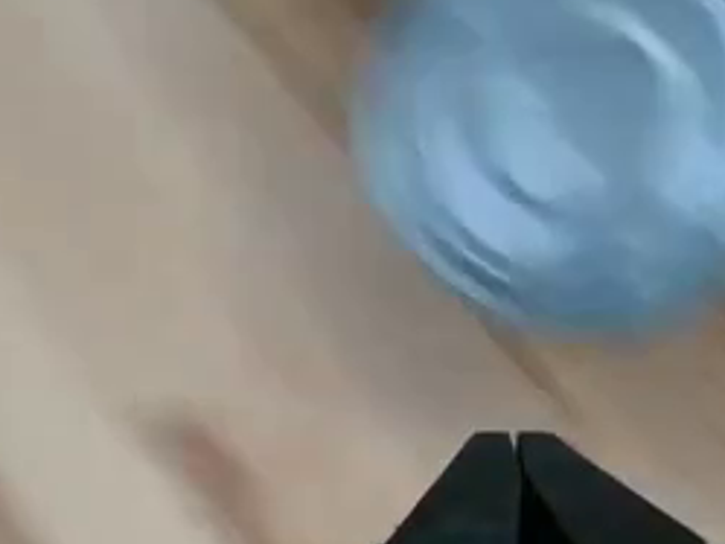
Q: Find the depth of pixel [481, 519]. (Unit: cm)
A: 8.0 centimeters
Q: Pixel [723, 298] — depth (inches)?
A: 8.1 inches
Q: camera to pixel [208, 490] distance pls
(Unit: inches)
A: 9.3 inches
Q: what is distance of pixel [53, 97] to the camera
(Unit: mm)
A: 249 millimeters
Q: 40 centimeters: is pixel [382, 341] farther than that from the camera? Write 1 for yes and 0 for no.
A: 0
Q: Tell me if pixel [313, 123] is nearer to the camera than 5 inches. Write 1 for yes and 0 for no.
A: 0
